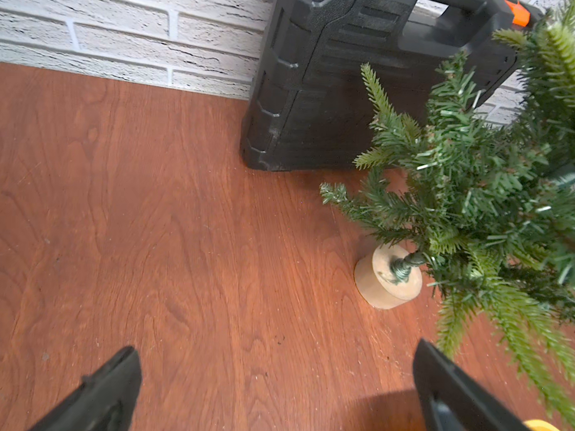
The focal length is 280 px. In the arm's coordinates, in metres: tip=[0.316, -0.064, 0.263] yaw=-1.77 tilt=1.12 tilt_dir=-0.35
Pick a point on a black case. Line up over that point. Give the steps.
Black case: pixel (341, 22)
Going straight down, the gripper lands at: (212, 392)
Gap right in the image ≈ 0.065 m
Gap up in the image ≈ 0.266 m
Image right, in the arm's axes = (cos(yaw), sin(yaw)) = (cos(-1.77), sin(-1.77)) = (-0.198, -0.980)
Image up, in the arm's axes = (-sin(yaw), cos(yaw)) = (0.980, -0.198)
Move = gap right × image right + gap up × image up = 0.065 × (-0.198, -0.980) + 0.266 × (0.980, -0.198) = (0.248, -0.116) m
Target = tip + move = (0.316, -0.064) + (0.248, -0.116) = (0.564, -0.180) m
Distance to move = √(0.248² + (-0.116)²) = 0.274 m
Lined up before moving (within 0.02 m)? 0.274 ≥ 0.02, so no
